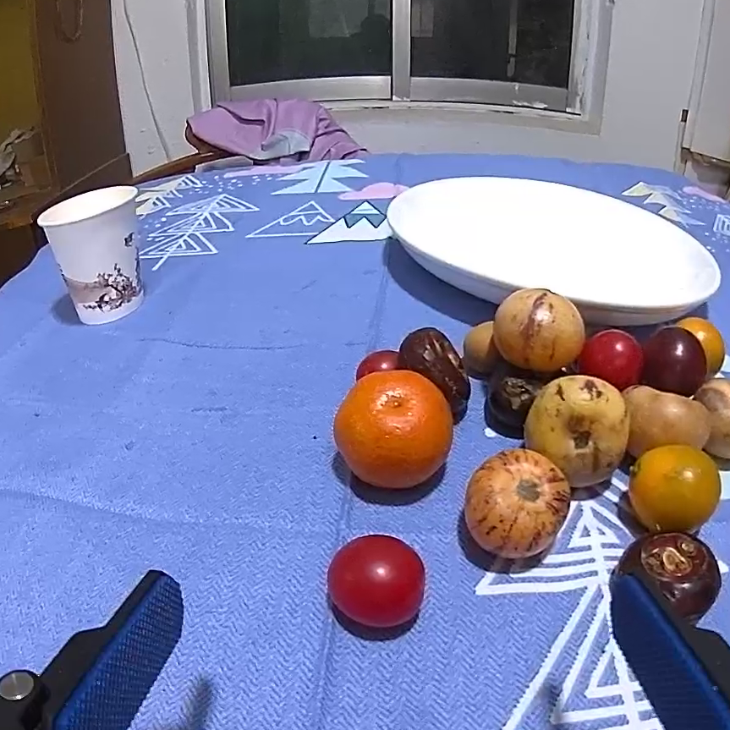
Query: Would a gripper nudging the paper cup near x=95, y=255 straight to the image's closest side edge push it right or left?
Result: left
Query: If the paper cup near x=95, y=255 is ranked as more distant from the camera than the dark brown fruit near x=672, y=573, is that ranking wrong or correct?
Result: correct
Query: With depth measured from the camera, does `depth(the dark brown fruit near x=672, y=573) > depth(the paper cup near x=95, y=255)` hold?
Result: no
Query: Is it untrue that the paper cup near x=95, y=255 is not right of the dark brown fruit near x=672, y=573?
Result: no
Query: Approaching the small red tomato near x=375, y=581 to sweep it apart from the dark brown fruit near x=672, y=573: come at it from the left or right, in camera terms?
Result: right
